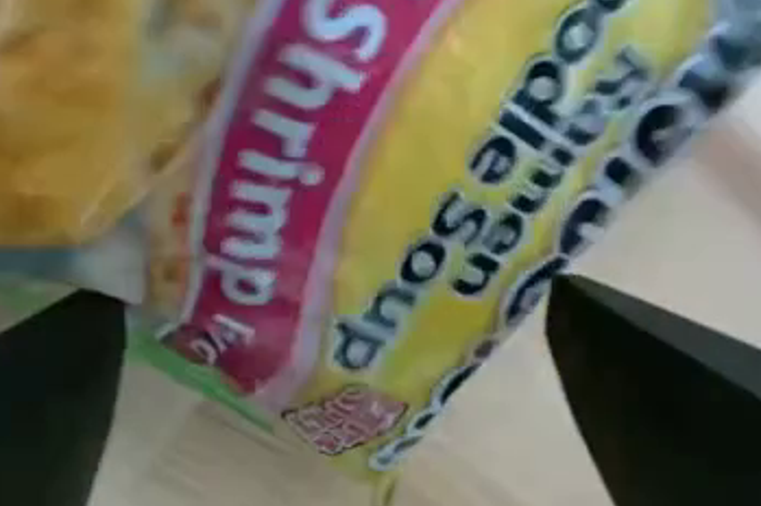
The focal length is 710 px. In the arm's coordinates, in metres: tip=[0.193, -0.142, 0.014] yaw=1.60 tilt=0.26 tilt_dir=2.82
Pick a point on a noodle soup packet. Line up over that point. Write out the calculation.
Noodle soup packet: pixel (465, 70)
Spot straight below the gripper: (354, 316)
Gap right in the picture ≈ 0.005 m
Gap up in the picture ≈ 0.035 m
Picture right, in the arm's axes = (cos(yaw), sin(yaw)) = (cos(1.60), sin(1.60)) = (-0.029, 1.000)
Picture up, in the arm's axes = (-sin(yaw), cos(yaw)) = (-1.000, -0.029)
Move = gap right * picture right + gap up * picture up = 0.005 * (-0.029, 1.000) + 0.035 * (-1.000, -0.029) = (-0.035, 0.004) m
New position = tip + move = (0.193, -0.142) + (-0.035, 0.004) = (0.158, -0.138) m
Distance to move = sqrt((-0.035)^2 + 0.004^2) = 0.035 m
Lined up already (within 0.02 m)? 0.035 >= 0.02, so no
